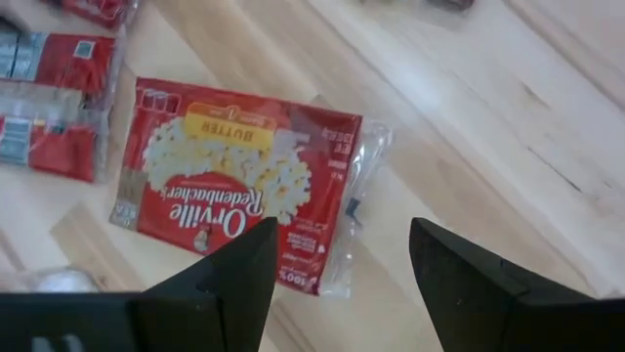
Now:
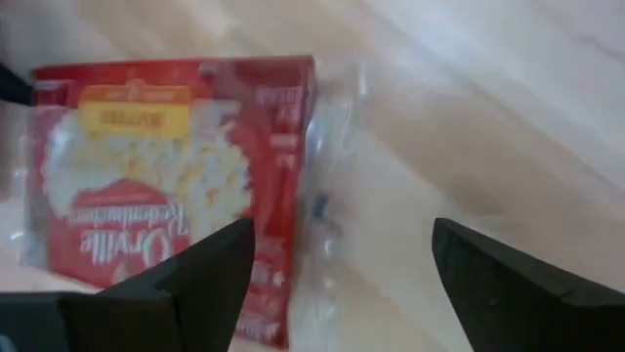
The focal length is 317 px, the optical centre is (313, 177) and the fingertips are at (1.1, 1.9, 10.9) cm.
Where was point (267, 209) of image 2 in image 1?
[319, 205]
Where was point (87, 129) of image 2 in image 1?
[189, 132]
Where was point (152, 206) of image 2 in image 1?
[236, 193]
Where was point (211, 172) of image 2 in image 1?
[284, 176]
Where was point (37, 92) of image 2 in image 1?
[146, 97]
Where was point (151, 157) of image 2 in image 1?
[239, 160]
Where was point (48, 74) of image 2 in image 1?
[158, 86]
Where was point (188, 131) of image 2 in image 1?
[271, 147]
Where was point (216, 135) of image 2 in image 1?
[290, 153]
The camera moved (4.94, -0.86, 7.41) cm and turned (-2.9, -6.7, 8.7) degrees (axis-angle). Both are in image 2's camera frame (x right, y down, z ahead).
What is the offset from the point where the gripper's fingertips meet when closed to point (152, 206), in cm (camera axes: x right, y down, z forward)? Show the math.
Match in image 1: (236, 193)
Lens distortion: small
Without the rotation = (236, 193) rotated by (2.9, 6.7, -8.7) degrees = (276, 185)
Parallax in x = 276 − 152 = 124 px
Pixels from centre = 276 − 313 = -37 px
Depth = (focal length × move right − pixels from centre × move ahead) / parallax = (317 × 4.94 − (-37) × 7.41) / 124 = (1565.98 − (-274.17)) / 124 = 1840.15 / 124 = 14.8 cm
Right of the camera = (x − centre x) × depth / focal length = (152 − 313) × 14.8 / 317 = -7.5 cm
Down from the camera = (y − centre y) × depth / focal length = (206 − 177) × 14.8 / 317 = 1.4 cm
Offset = (right, down, depth) − fingertips = (-7.5, 1.4, 14.8) − (1.1, 1.9, 10.9) = (-8.6, -0.5, 3.9) cm
Would the fingertips close on that exact spot? no
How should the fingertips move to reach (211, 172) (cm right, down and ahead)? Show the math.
Match in image 1: (284, 176)
Lens distortion: small
Without the rotation = (284, 176) rotated by (2.9, 6.7, -8.7) degrees = (320, 162)
Parallax in x = 320 − 211 = 109 px
Pixels from centre = 320 − 313 = 7 px
Depth = (focal length × move right − pixels from centre × move ahead) / parallax = (317 × 4.94 − 7 × 7.41) / 109 = (1565.98 − 51.87) / 109 = 1514.11 / 109 = 13.9 cm
Right of the camera = (x − centre x) × depth / focal length = (211 − 313) × 13.9 / 317 = -4.5 cm
Down from the camera = (y − centre y) × depth / focal length = (172 − 177) × 13.9 / 317 = -0.2 cm
Offset = (right, down, depth) − fingertips = (-4.5, -0.2, 13.9) − (1.1, 1.9, 10.9) = (-5.6, -2.1, 3.0) cm
Would the fingertips close on that exact spot? no
